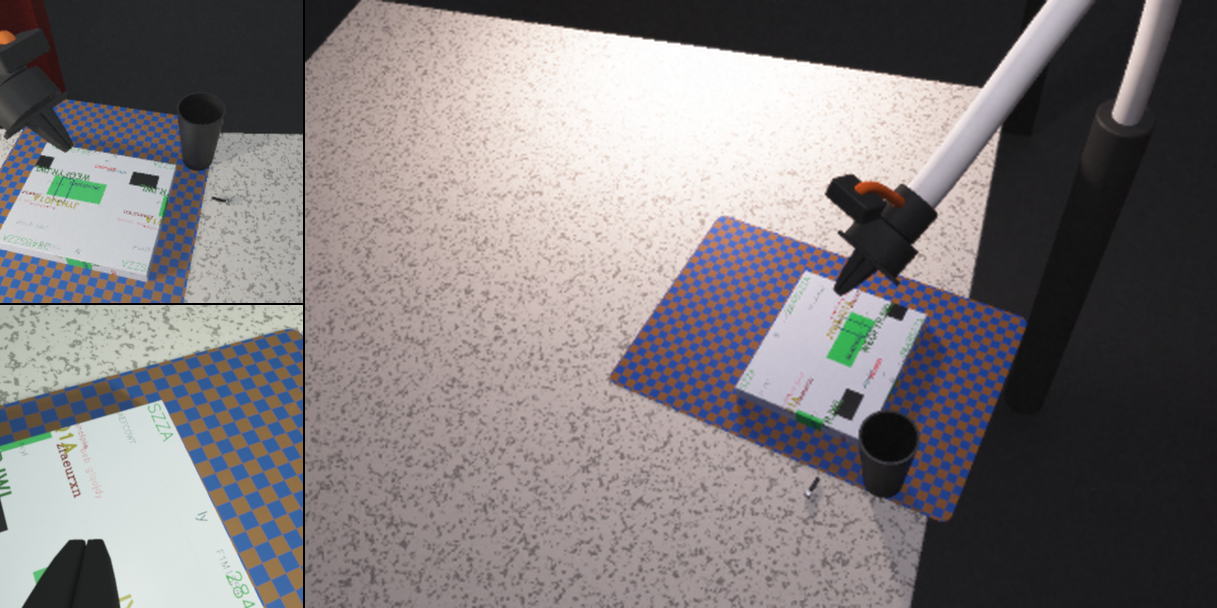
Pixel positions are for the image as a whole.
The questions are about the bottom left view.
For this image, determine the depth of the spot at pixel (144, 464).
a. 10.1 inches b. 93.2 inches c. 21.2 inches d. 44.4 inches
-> a
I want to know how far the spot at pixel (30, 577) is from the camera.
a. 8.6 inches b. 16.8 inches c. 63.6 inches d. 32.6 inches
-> a
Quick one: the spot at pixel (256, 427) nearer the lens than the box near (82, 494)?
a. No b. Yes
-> a
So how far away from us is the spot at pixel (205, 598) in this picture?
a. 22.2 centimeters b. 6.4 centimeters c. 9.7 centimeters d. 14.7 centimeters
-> a
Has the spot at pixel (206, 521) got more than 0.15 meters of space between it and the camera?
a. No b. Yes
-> b
